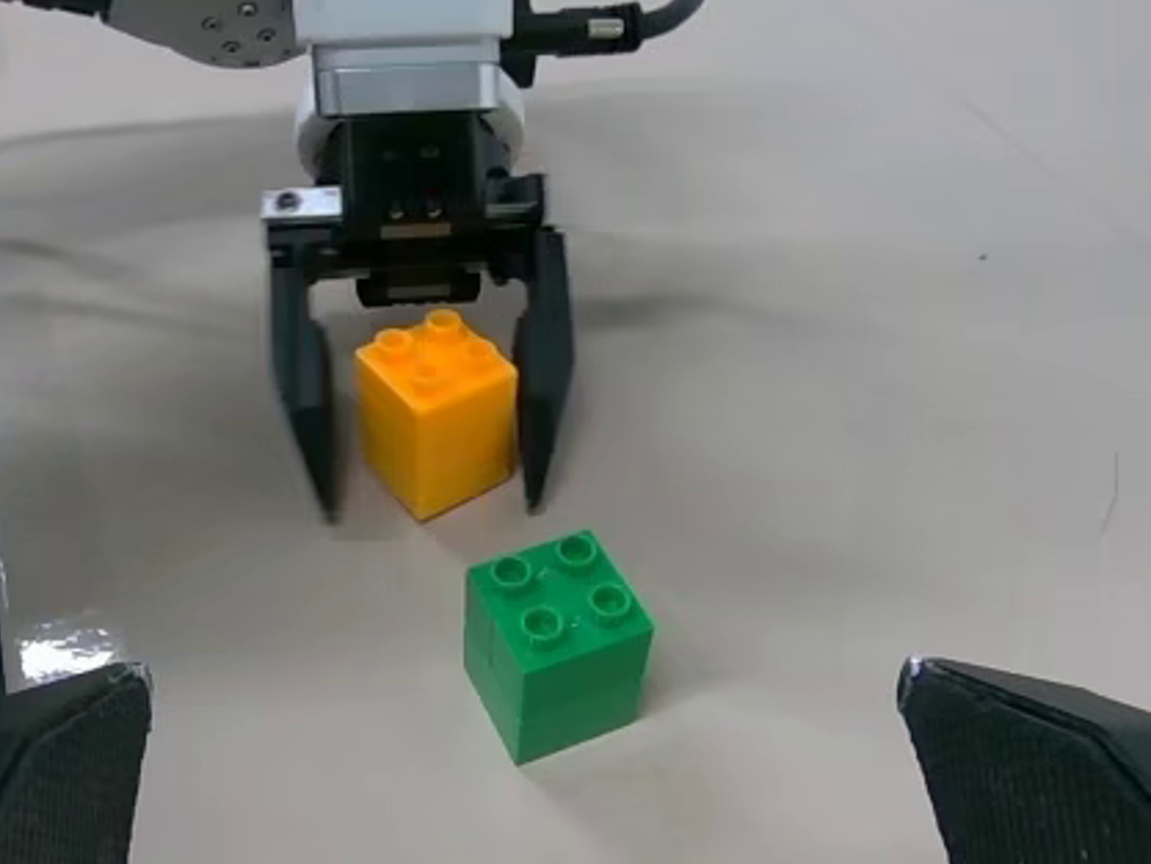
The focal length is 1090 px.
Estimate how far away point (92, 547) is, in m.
0.288
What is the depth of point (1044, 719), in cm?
7.9
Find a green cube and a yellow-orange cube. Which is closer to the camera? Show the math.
Green cube: pixel (561, 633), depth ~ 22.0 cm
Yellow-orange cube: pixel (431, 385), depth ~ 26.4 cm
Compare the depths: 22.0 < 26.4
Closer: green cube
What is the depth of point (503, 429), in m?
0.281
